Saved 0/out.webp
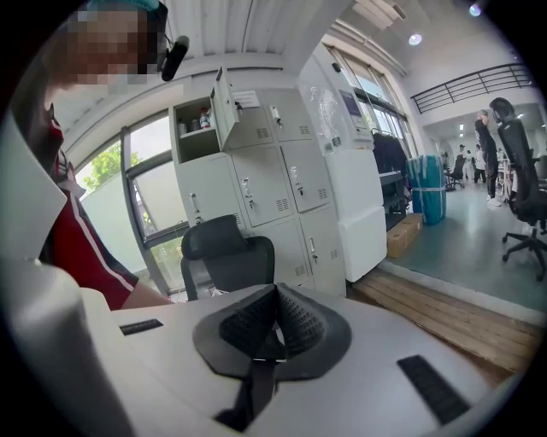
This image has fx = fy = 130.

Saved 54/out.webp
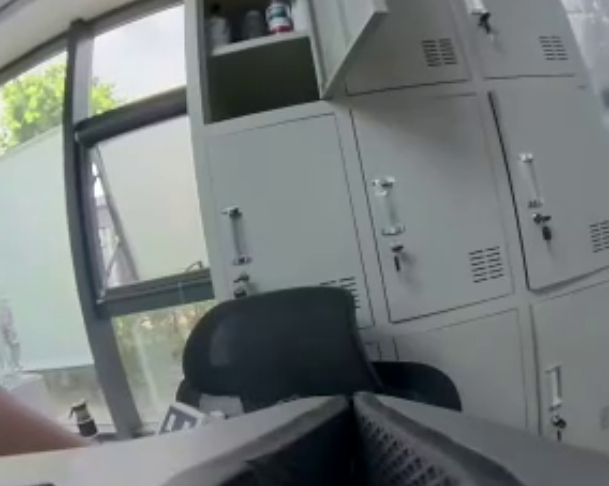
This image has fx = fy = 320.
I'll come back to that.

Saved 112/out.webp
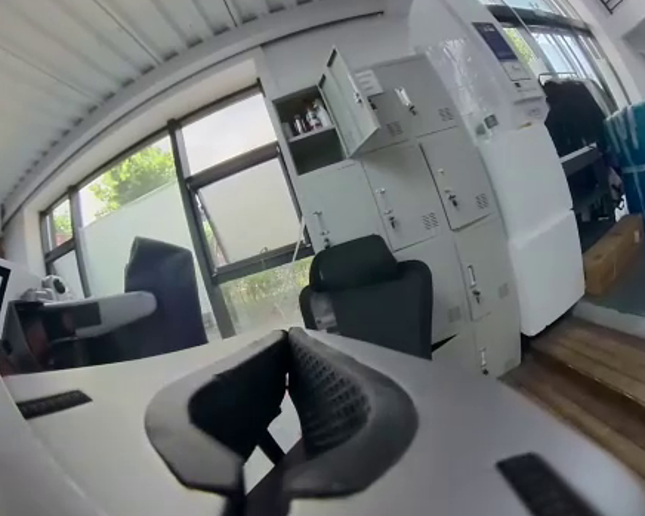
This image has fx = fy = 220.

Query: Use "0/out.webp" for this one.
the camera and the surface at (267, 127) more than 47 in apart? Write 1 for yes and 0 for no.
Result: 0
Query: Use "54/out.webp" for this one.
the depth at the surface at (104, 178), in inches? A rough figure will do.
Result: 60
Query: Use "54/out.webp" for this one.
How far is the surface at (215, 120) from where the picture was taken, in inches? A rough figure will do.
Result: 27
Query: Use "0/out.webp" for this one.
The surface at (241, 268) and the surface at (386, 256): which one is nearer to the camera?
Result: surface at (241, 268)
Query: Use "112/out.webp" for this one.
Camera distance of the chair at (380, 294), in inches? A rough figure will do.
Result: 34
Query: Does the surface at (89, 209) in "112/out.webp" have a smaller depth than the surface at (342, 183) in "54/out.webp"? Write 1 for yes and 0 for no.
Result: 0
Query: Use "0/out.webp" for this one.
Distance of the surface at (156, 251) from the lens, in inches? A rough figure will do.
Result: 47
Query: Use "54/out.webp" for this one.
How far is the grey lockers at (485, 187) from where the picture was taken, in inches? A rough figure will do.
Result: 22
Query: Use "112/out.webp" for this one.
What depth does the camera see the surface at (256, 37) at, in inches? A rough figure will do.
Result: 46
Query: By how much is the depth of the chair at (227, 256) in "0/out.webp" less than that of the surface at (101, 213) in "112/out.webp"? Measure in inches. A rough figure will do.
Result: 45
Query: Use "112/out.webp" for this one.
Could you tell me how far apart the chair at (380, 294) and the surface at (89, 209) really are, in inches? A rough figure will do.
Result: 119
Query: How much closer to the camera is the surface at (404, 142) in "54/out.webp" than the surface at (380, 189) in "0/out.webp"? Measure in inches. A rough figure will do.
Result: 14
